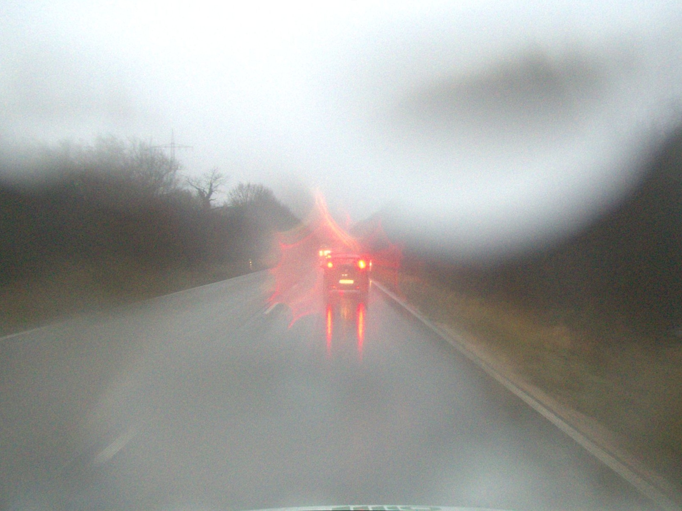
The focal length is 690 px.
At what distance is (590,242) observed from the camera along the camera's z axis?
20.5 metres

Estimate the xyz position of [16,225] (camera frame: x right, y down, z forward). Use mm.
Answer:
(-10416, -916, 22261)

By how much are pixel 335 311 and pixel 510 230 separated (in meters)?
7.96

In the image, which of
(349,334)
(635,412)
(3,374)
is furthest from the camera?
(349,334)

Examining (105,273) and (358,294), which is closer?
(358,294)

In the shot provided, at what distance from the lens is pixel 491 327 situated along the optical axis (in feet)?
47.7

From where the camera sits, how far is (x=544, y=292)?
23458 millimetres

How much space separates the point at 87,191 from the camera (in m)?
28.3

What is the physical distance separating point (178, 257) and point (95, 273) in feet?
47.3

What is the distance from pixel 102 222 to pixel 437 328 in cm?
1963

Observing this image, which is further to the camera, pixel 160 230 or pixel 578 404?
pixel 160 230

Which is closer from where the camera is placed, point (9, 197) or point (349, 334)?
point (9, 197)

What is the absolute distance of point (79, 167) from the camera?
2987 cm

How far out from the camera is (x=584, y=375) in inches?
331

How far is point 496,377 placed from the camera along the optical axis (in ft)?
29.3

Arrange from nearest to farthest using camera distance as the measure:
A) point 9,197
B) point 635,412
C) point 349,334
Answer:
point 635,412 < point 9,197 < point 349,334

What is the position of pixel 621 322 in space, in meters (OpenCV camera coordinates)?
(6.89, 1.58, 16.81)

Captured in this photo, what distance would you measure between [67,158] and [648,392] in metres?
26.5

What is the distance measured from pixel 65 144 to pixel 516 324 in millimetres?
22301

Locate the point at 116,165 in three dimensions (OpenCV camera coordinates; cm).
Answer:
(-1091, -420, 3353)

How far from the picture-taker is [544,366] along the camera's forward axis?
921 centimetres

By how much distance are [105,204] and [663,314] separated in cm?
2330

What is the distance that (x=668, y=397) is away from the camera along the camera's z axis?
6.92 metres
